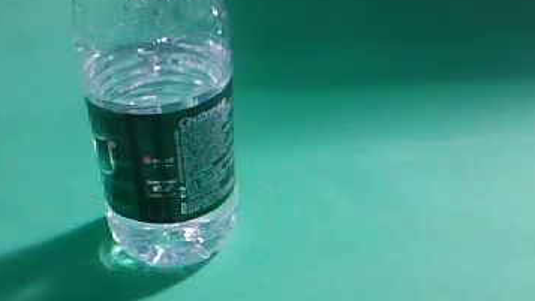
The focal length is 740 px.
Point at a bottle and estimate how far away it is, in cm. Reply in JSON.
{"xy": [150, 21], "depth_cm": 26.6}
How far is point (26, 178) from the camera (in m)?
0.399
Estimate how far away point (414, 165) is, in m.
0.385
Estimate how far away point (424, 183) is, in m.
0.372
